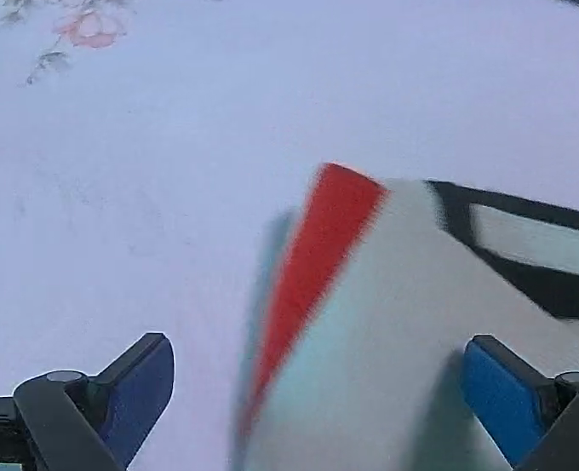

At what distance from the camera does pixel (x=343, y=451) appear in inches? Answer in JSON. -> {"result_in": 6}
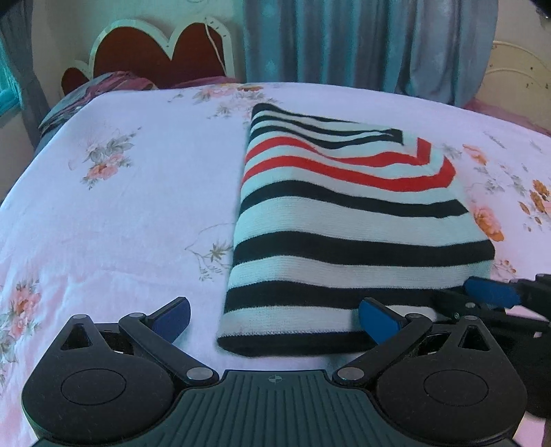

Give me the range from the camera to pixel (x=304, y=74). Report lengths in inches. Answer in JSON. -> {"result_in": 51}
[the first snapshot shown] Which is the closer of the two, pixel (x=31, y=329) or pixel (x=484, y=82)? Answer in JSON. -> {"result": "pixel (x=31, y=329)"}
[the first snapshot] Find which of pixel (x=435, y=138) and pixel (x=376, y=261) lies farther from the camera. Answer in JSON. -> {"result": "pixel (x=435, y=138)"}
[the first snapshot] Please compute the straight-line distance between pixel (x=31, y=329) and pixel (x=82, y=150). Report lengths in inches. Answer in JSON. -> {"result_in": 3}
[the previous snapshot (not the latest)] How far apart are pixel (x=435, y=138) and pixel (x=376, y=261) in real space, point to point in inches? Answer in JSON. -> {"result_in": 3}
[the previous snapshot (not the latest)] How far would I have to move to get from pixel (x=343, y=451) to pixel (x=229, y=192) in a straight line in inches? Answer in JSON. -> {"result_in": 4}
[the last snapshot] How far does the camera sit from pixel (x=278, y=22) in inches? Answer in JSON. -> {"result_in": 41}
